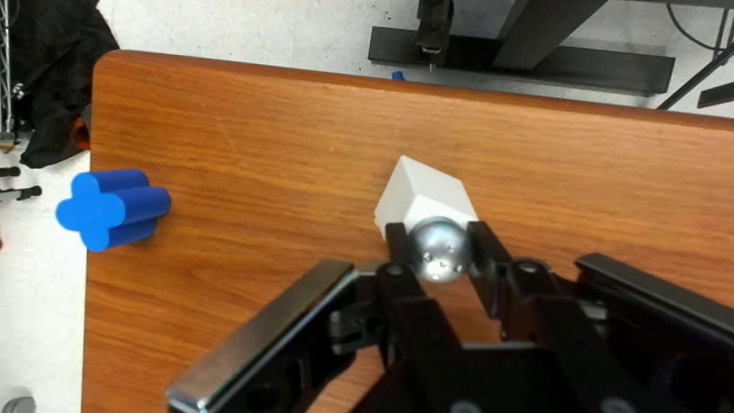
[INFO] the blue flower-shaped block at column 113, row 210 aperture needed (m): 0.05
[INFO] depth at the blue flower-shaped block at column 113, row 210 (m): 0.23
